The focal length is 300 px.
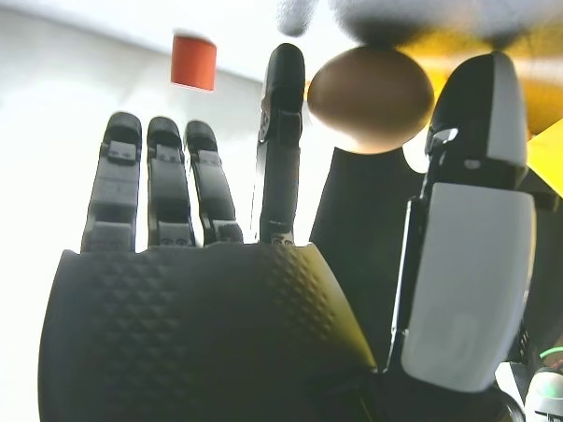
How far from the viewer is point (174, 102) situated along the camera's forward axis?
33.9cm

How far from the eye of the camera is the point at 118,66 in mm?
292

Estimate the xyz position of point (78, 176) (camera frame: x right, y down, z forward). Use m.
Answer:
(-0.207, -0.035, 0.301)

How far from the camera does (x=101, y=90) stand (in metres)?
0.290

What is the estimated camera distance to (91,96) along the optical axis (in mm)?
287

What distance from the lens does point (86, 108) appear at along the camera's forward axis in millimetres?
287

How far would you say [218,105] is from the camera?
0.376m

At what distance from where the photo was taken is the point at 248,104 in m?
0.407

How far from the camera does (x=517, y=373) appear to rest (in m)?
0.295

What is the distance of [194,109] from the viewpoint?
0.358 metres
